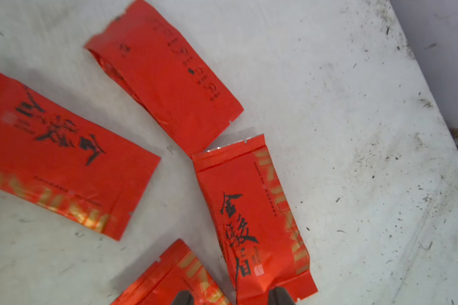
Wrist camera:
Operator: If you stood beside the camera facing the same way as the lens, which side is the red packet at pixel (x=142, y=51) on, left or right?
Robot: left
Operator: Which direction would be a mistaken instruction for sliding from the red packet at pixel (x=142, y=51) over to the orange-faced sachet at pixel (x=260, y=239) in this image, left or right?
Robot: left
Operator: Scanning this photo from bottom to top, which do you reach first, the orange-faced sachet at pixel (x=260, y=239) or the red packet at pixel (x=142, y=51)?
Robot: the orange-faced sachet
